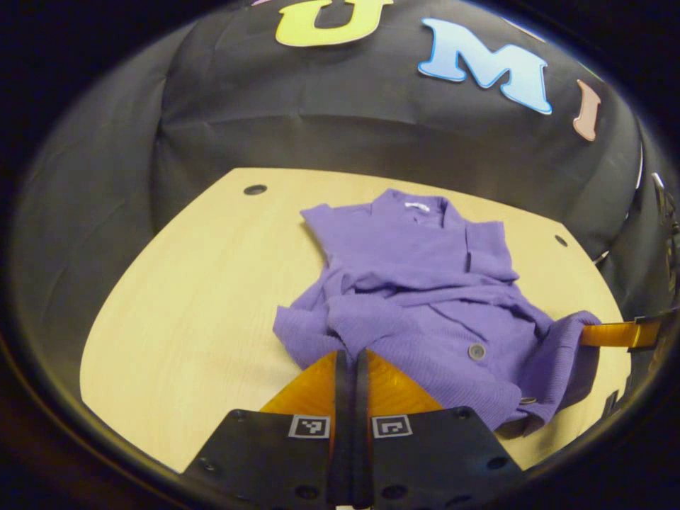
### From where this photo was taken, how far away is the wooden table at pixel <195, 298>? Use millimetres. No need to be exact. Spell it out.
two hundred seventy-eight millimetres

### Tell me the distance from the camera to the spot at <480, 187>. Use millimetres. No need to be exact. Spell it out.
five hundred sixty-seven millimetres

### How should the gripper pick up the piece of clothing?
Pinch a fabric edge gently.

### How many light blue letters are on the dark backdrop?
There is one light blue letter.

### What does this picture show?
A wrist or hand-held gripper camera looks down at a garment being handled on a light wooden table, with another gripper holding its edge and colorful letters on a dark backdrop behind.

